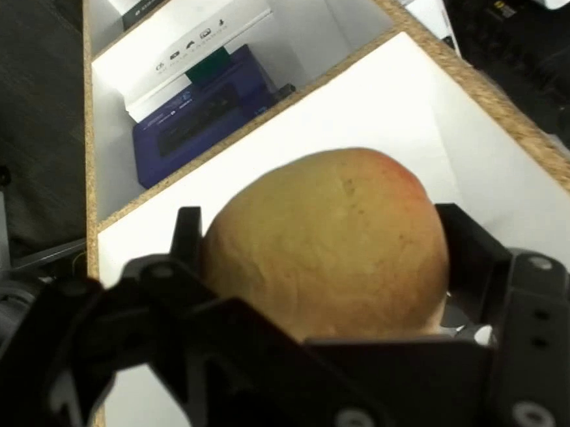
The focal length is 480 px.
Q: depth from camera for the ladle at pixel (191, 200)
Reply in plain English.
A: This photo doesn't show any ladle.
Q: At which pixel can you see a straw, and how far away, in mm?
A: I can't find the straw in this picture.
